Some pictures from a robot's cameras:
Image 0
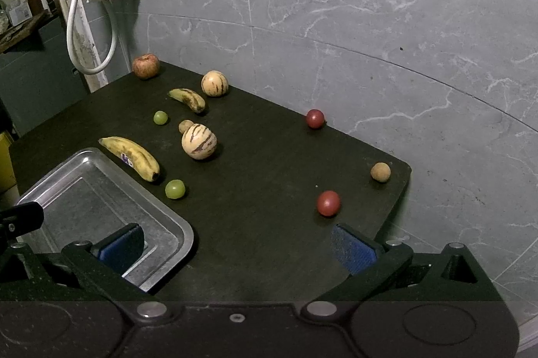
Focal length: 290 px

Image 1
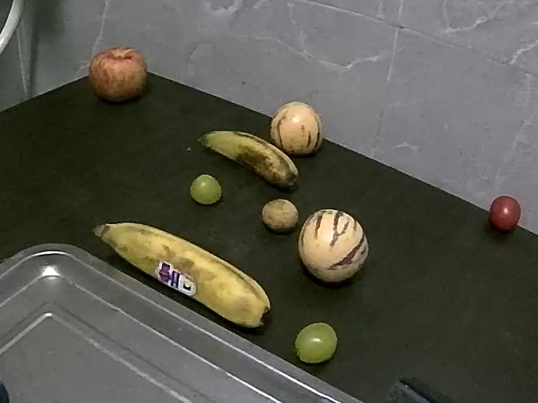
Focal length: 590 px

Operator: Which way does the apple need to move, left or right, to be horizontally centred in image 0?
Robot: right
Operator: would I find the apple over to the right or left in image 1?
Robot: left
